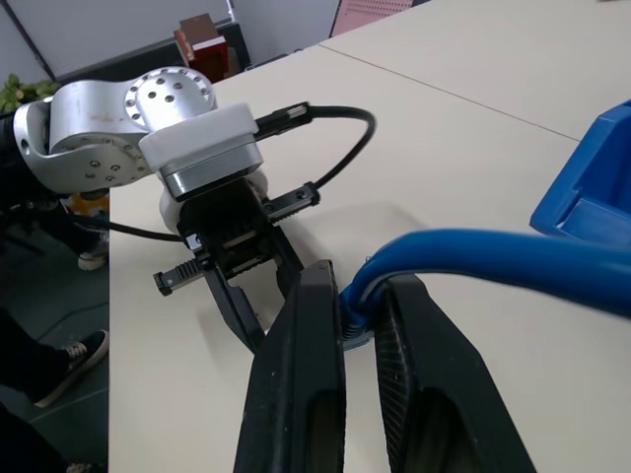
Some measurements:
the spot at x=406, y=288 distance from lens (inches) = 3.1
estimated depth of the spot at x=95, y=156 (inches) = 8.9
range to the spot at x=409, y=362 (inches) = 2.5
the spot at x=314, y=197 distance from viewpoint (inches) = 8.7
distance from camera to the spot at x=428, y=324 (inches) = 2.7
